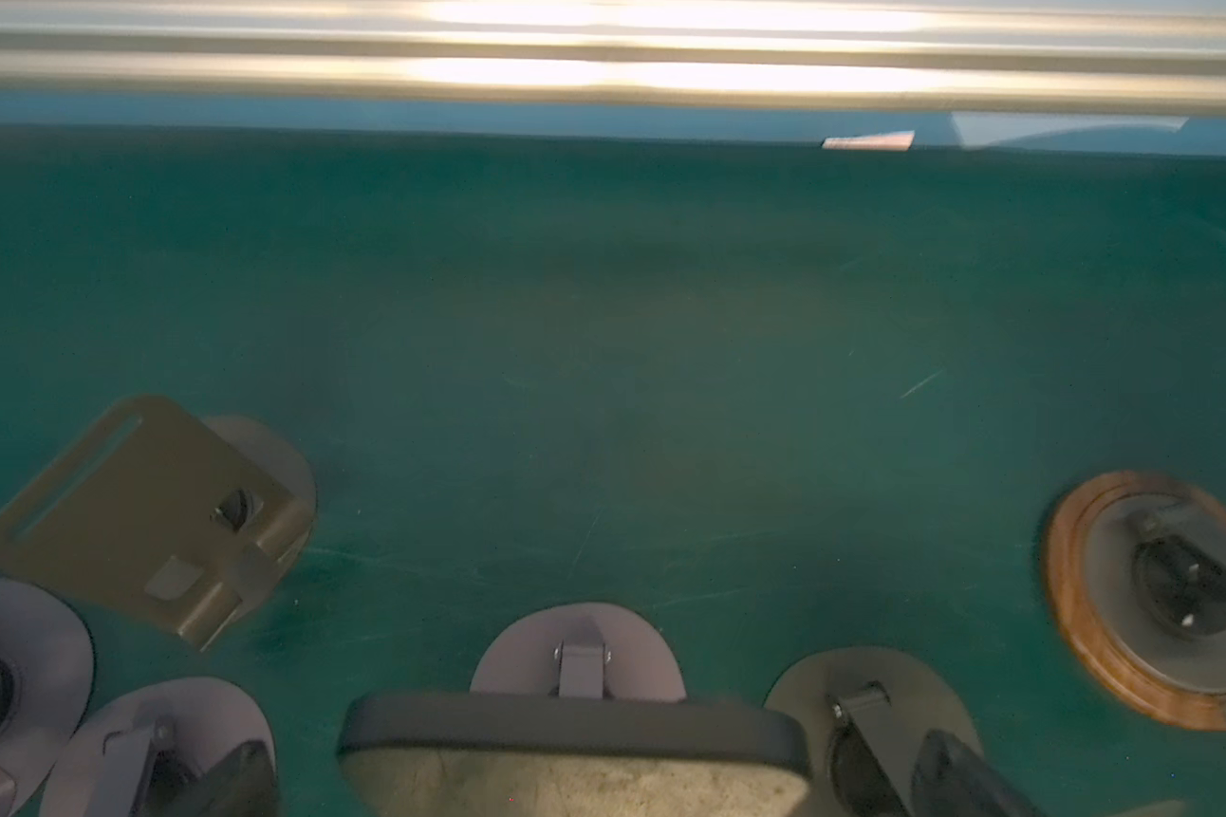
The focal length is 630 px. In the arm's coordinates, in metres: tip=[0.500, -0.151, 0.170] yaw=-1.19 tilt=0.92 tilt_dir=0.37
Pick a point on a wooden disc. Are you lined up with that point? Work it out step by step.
Wooden disc: at (1189, 709)
Spot straight below the gripper: (585, 771)
Gap right in the picture ≈ 0.225 m
Gap up in the picture ≈ 0.011 m
Picture right, in the arm's axes = (cos(yaw), sin(yaw)) = (cos(-1.19), sin(-1.19)) = (0.372, -0.928)
Picture up, in the arm's axes = (-sin(yaw), cos(yaw)) = (0.928, 0.372)
Move = gap right × picture right + gap up × picture up = 0.225 × (0.372, -0.928) + 0.011 × (0.928, 0.372) = (0.094, -0.205) m
Goal = tip + move = (0.500, -0.151) + (0.094, -0.205) = (0.594, -0.356) m
Distance to move = √(0.094² + (-0.205)²) = 0.226 m
Lined up (within 0.02 m)? 0.226 ≥ 0.02, so no
